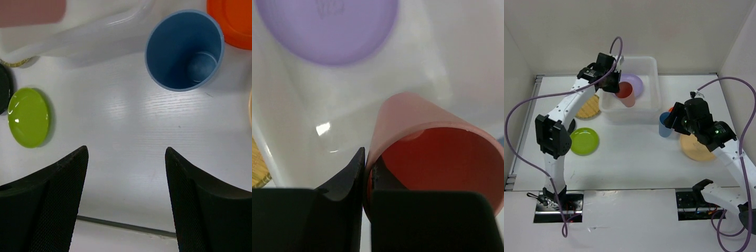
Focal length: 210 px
What is the true 3D distance from the upright blue cup located at (185, 50) to the surface at (239, 77), in inches? Round it.
Around 4 inches

I'm trying to figure out how much farther back the surface at (148, 140) is than the surface at (239, 77). Any idea, in inches? Round it.
Around 3 inches

Looking at this photo, is the surface at (116, 64) farther from the camera than the surface at (200, 53)? Yes or no?
Yes

I want to know how far the upright blue cup located at (185, 50) is from the camera. I need it in inches. Round it.
Around 12 inches

How far away does the surface at (63, 73) sit from the point where this was shot, in inches? Round it.
Around 19 inches

What is the depth value of the surface at (124, 48), in inches? Round it.
Around 16 inches

